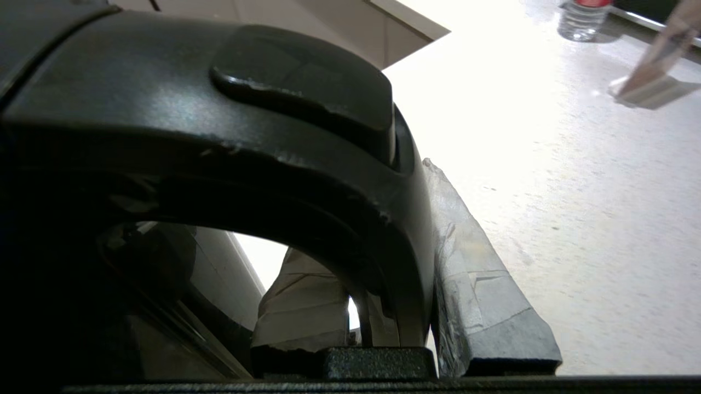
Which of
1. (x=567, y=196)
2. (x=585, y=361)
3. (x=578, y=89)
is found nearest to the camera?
(x=585, y=361)

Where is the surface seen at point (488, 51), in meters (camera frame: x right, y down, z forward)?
(0.226, -0.244, 0.587)

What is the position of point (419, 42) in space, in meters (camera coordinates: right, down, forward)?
(0.136, -0.320, 0.727)

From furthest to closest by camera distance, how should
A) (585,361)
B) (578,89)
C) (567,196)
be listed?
(578,89) → (567,196) → (585,361)

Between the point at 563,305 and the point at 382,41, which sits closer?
the point at 563,305

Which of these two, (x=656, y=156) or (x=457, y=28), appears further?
(x=457, y=28)

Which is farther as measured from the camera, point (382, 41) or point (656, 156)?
point (382, 41)

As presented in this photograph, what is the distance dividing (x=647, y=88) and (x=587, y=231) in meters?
0.297

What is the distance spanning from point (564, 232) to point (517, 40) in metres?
0.366

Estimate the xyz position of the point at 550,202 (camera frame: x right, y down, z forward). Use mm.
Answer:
(242, 7, 430)

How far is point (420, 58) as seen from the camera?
58.8cm

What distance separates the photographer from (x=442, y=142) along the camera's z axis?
1.611 ft

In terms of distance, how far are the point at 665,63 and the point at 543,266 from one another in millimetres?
374

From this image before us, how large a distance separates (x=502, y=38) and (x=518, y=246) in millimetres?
392

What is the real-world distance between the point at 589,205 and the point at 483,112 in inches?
7.39

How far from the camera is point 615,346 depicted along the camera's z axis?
0.342 m

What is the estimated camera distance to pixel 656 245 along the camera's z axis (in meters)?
0.402

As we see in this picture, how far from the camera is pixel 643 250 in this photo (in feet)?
1.307

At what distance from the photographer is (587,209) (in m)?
0.425

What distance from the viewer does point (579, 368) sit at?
0.328m

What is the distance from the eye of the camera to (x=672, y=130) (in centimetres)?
49.0

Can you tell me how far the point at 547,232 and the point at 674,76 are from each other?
384 millimetres

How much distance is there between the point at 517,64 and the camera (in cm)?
56.8
